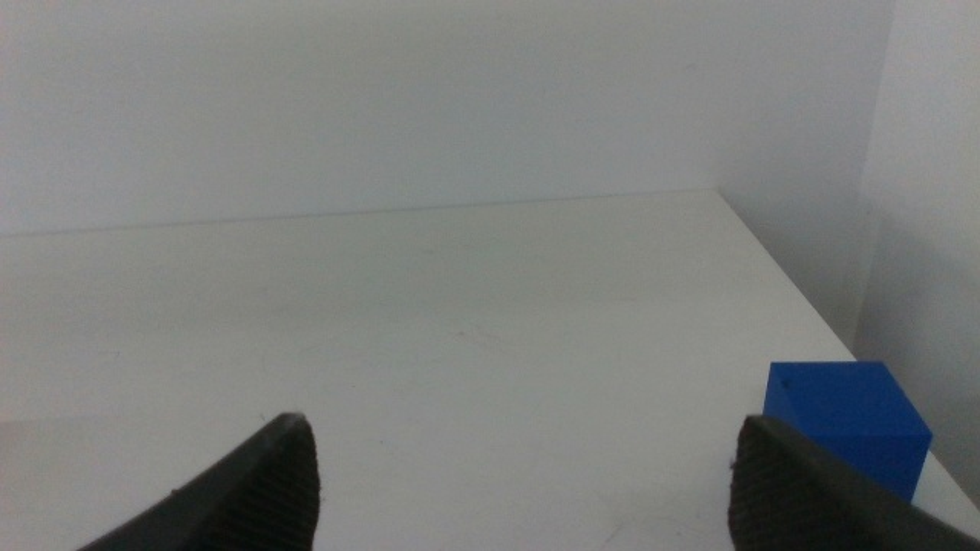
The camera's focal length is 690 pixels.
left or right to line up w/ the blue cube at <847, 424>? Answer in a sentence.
Relative to my fingers, the blue cube at <847, 424> is on my right.

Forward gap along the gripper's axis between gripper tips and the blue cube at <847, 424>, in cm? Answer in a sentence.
The remaining forward travel before the fingers are even with the blue cube at <847, 424> is 14.4 cm.

